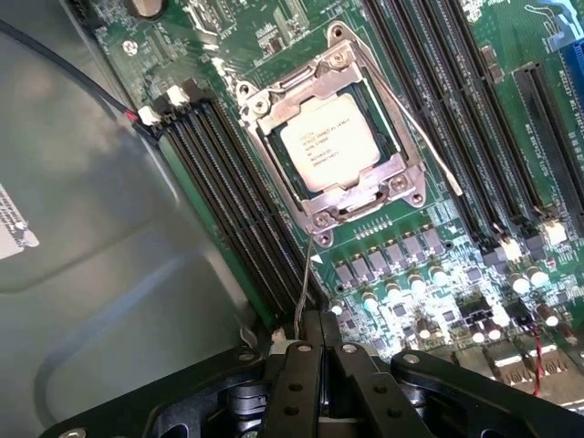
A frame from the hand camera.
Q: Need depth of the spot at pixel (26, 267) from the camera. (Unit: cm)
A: Roughly 11.8 centimetres from the viewpoint.
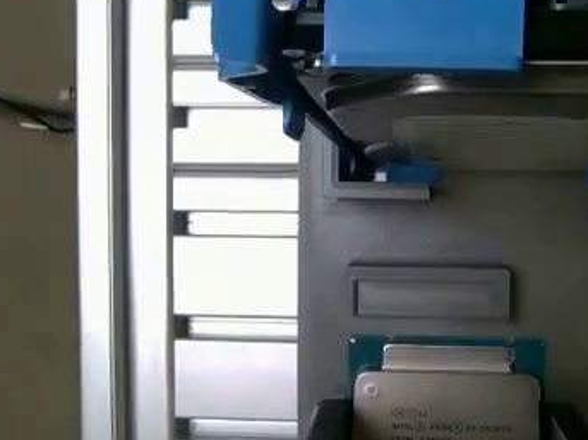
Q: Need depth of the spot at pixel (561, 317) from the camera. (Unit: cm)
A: Roughly 22.5 centimetres from the viewpoint.
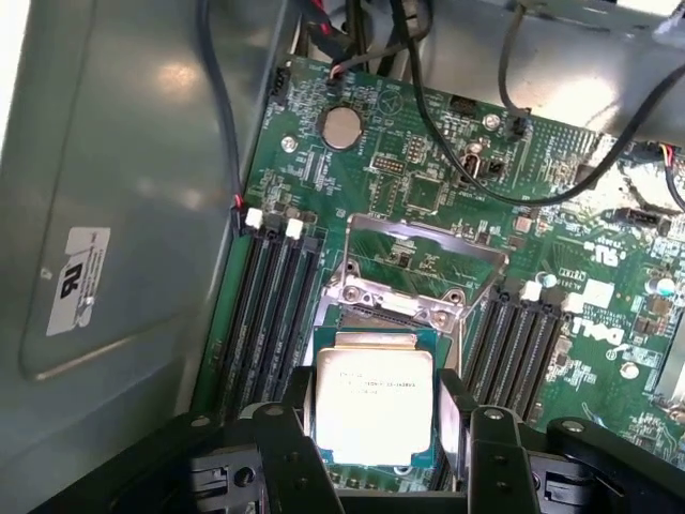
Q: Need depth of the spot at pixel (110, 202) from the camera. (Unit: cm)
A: Roughly 12.1 centimetres from the viewpoint.
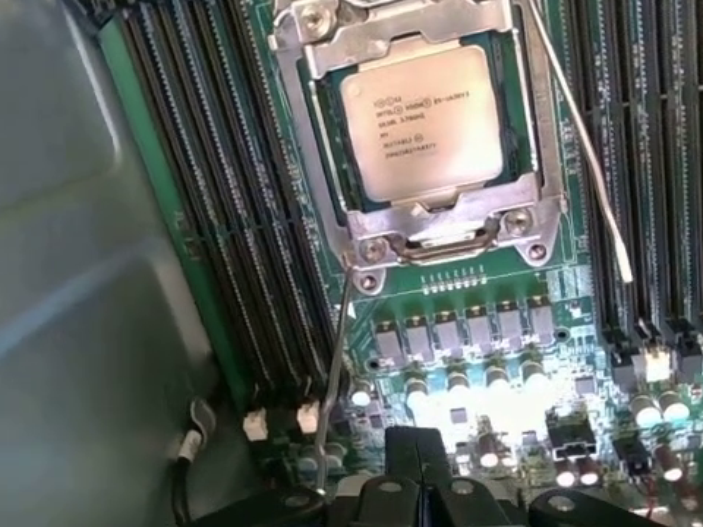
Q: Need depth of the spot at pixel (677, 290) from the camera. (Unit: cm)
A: Roughly 18.1 centimetres from the viewpoint.
